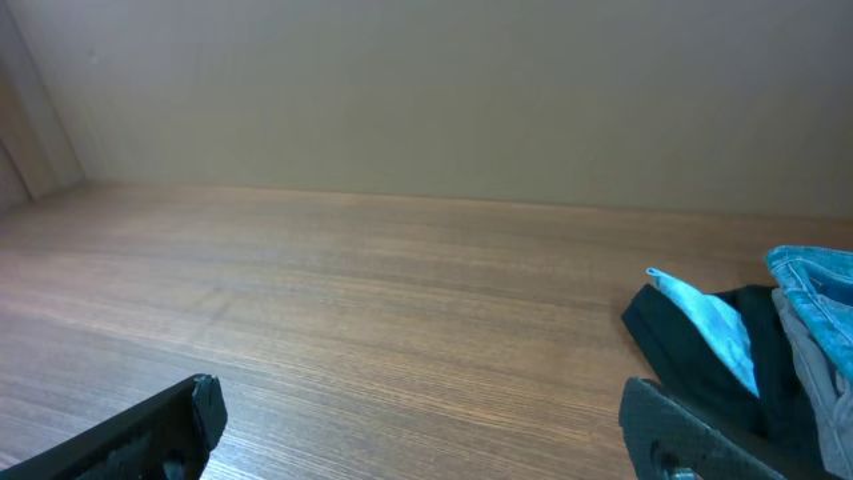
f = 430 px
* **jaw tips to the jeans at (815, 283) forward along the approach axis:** 23.4 centimeters
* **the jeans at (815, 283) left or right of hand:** Right
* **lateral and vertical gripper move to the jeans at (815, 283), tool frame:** Right by 32.0 centimeters / down by 10.8 centimeters
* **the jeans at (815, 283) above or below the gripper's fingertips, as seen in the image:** Above
